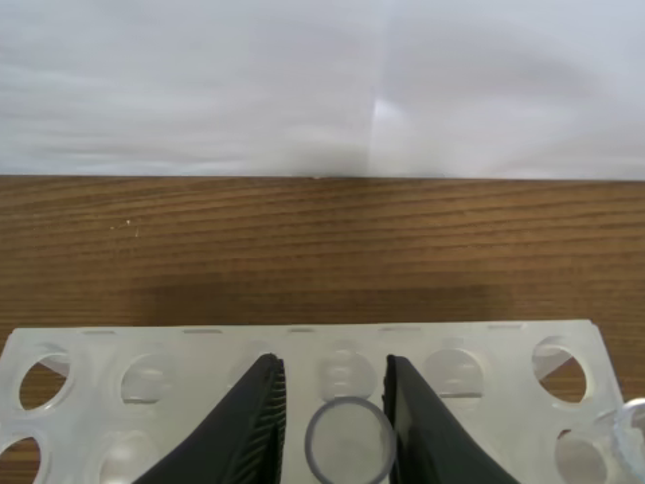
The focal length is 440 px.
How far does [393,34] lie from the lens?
0.205 metres

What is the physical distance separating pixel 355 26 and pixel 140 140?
0.490 feet

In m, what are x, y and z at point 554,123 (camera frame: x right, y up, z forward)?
(0.131, 0.067, 0.244)

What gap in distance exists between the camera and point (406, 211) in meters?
0.271

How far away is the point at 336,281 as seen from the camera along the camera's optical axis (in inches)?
9.64

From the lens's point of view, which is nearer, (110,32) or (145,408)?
(145,408)

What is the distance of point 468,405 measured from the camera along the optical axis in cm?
12.5

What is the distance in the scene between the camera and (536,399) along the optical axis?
0.405 ft

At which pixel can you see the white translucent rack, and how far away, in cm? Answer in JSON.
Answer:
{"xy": [106, 370], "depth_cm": 13.3}

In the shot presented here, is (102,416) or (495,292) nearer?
(102,416)

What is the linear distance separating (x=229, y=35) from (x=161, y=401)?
0.165 metres

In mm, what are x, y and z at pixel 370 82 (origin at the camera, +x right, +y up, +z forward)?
(25, 83, 228)

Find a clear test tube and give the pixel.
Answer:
(348, 440)

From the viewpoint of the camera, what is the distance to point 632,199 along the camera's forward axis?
27.1 cm

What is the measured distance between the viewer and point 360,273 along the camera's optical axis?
247mm

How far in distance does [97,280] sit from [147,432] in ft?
0.502

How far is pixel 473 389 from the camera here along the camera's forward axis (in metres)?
0.127

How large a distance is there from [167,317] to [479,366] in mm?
170
